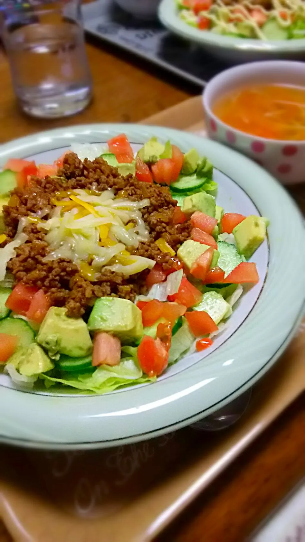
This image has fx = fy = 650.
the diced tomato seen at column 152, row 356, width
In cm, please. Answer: 1.9 centimetres
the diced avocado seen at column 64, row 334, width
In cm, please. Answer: 2.9 centimetres
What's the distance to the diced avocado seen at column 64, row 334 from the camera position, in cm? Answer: 41.4 centimetres
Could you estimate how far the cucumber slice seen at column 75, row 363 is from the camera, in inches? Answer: 16.5 inches
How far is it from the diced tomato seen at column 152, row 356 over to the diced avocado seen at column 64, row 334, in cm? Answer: 5.8 centimetres
